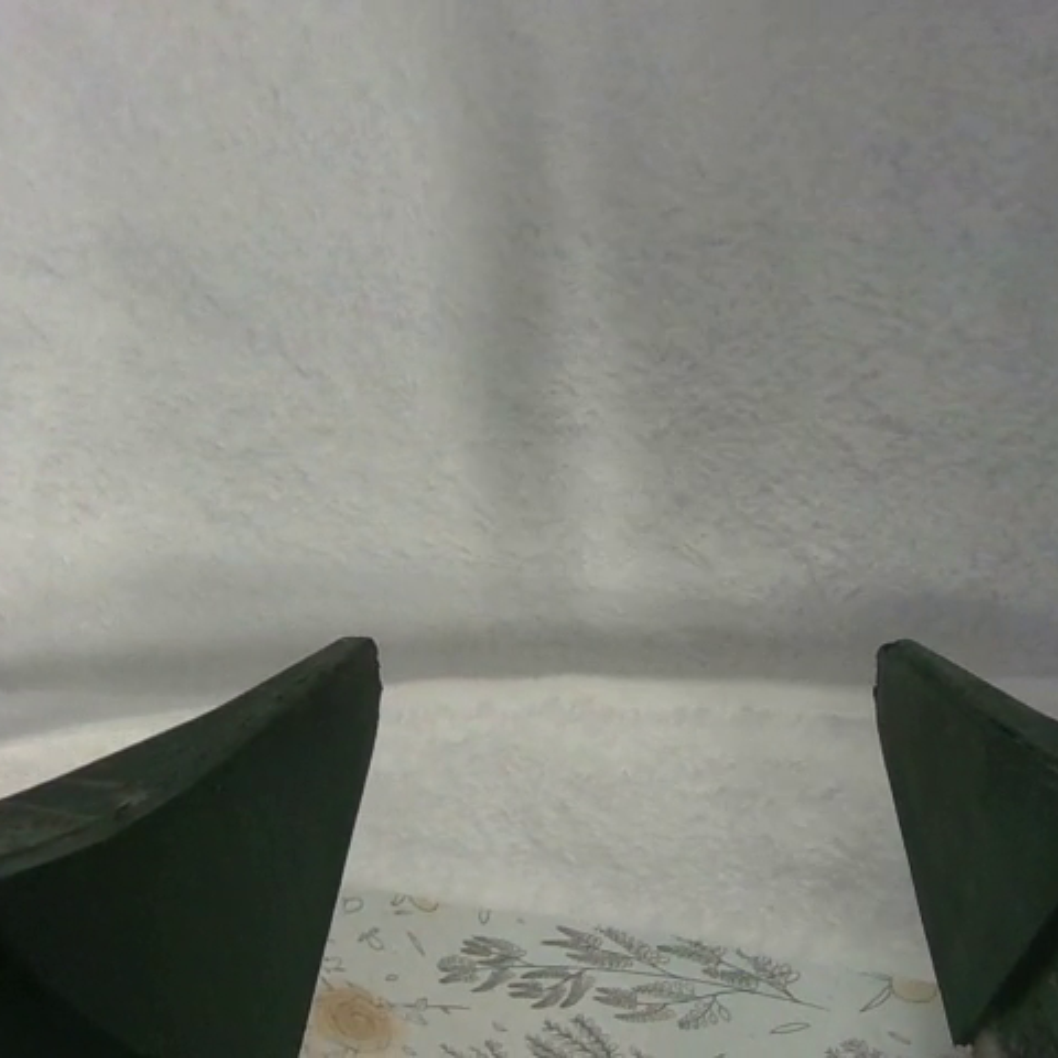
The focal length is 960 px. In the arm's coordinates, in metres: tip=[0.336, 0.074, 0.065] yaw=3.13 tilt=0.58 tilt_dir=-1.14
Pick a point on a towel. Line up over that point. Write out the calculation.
Towel: pixel (644, 347)
Where the gripper would land: (707, 522)
Gap right in the picture: about -0.014 m
Gap up in the picture: about 0.037 m
Picture right, in the arm's axes = (cos(yaw), sin(yaw)) = (cos(3.13), sin(3.13)) = (-1.000, 0.012)
Picture up, in the arm's axes = (-sin(yaw), cos(yaw)) = (-0.012, -1.000)
Move = gap right * picture right + gap up * picture up = -0.014 * (-1.000, 0.012) + 0.037 * (-0.012, -1.000) = (0.014, -0.037) m
Target = tip + move = (0.336, 0.074) + (0.014, -0.037) = (0.350, 0.037) m
Distance to move = sqrt(0.014^2 + (-0.037)^2) = 0.040 m
Already lined up (within 0.02 m)? 0.040 >= 0.02, so no
